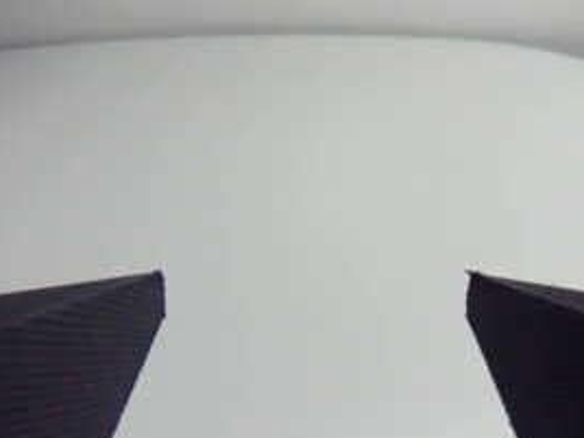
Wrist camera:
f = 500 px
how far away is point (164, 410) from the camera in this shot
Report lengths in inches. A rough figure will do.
12 in.
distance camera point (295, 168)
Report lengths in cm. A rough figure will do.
Somewhere near 46 cm.
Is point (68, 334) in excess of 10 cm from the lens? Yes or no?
No
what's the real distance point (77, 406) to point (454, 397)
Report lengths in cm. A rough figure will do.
26 cm or so.
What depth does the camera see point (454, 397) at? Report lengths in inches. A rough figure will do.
Estimated at 11 in.
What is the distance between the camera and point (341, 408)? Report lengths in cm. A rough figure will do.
Depth: 29 cm.
